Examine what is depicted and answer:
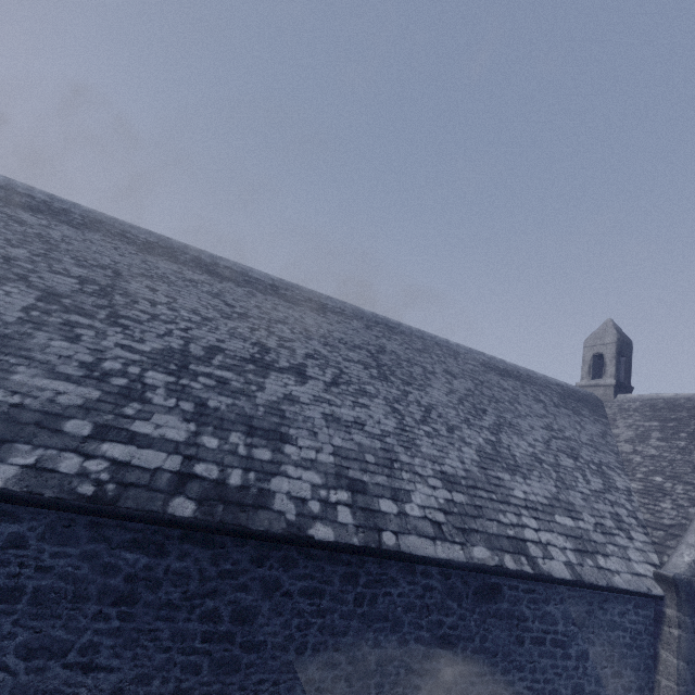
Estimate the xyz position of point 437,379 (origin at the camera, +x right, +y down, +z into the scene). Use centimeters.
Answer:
(287, 103, 1114)

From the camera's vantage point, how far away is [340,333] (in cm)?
1114

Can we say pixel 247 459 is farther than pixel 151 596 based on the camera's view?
Yes

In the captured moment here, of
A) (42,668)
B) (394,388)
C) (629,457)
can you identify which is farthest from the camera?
(629,457)

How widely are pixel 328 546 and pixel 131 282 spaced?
25.6ft

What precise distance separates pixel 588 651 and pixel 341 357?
799 cm

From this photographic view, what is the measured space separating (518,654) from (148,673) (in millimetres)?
5998

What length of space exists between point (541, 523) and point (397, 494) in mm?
3568

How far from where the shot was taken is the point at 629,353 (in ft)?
55.5

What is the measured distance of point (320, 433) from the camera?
693 cm

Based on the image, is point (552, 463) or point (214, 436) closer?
point (214, 436)

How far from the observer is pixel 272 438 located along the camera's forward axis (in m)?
6.33

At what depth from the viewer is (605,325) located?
17.8 meters

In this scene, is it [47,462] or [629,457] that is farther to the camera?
[629,457]

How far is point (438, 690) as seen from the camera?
561 cm

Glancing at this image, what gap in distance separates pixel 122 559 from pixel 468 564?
525cm

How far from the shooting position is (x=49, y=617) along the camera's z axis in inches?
164

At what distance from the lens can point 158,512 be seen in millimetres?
4520

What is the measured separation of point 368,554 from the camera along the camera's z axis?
538cm

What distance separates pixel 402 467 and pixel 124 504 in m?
4.82

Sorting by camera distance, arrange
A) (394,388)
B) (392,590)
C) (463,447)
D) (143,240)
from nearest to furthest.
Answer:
(392,590)
(463,447)
(394,388)
(143,240)

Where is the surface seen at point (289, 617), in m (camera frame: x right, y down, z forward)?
(-0.84, 3.91, 5.04)

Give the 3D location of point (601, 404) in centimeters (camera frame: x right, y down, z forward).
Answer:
(1155, 260, 1583)
